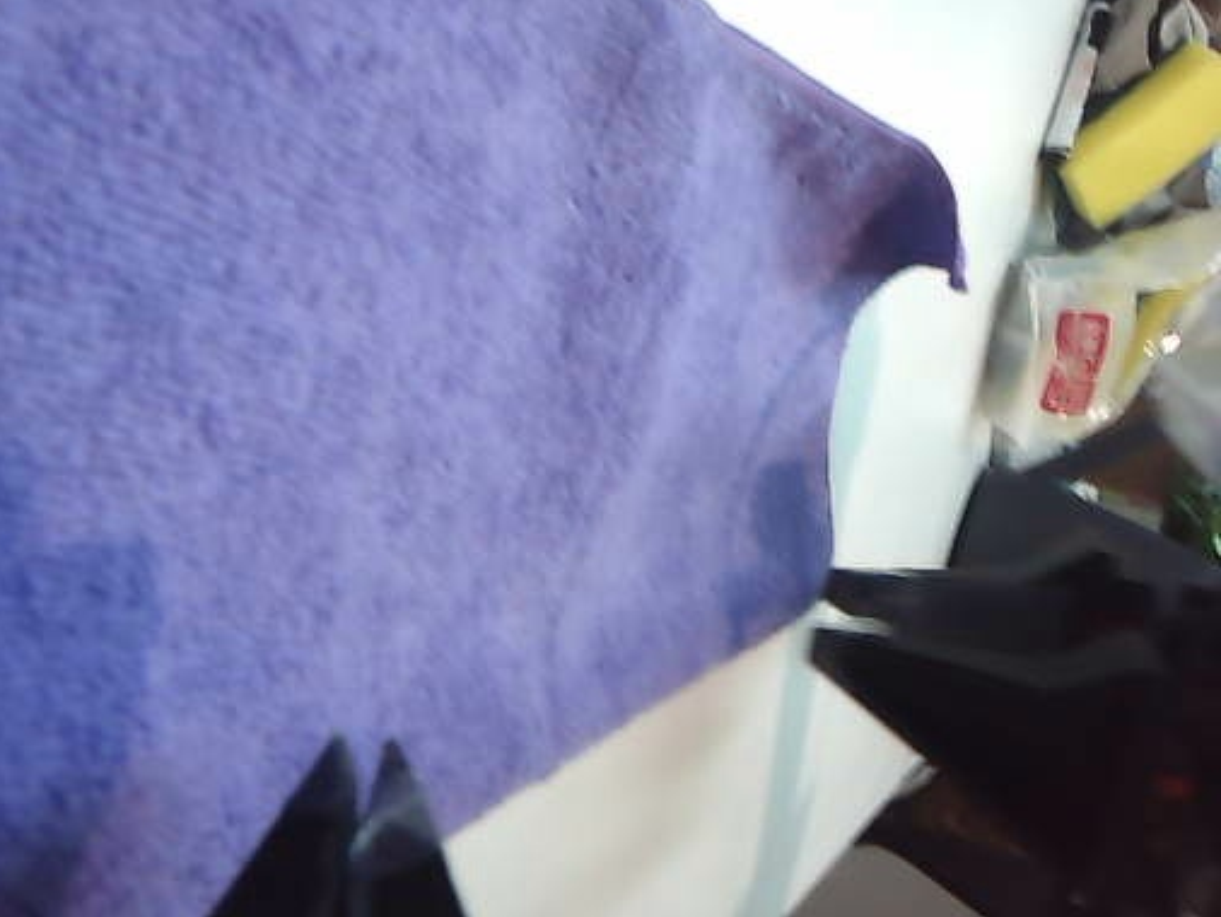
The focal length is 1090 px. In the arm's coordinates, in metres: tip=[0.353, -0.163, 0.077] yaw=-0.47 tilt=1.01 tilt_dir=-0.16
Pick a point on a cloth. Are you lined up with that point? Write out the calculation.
Cloth: pixel (355, 281)
Where the gripper would land if lowered vertically: (99, 660)
Gap right in the picture ~ 0.041 m
Gap up in the picture ~ 0.034 m
Picture right, in the arm's axes = (cos(yaw), sin(yaw)) = (cos(-0.47), sin(-0.47)) = (0.892, -0.453)
Picture up, in the arm's axes = (-sin(yaw), cos(yaw)) = (0.453, 0.892)
Move = gap right * picture right + gap up * picture up = 0.041 * (0.892, -0.453) + 0.034 * (0.453, 0.892) = (0.052, 0.012) m
Goal = tip + move = (0.353, -0.163) + (0.052, 0.012) = (0.405, -0.151) m
Distance to move = sqrt(0.052**2 + 0.012**2) = 0.053 m
Lined up (within 0.02 m)? 0.053 >= 0.02, so no
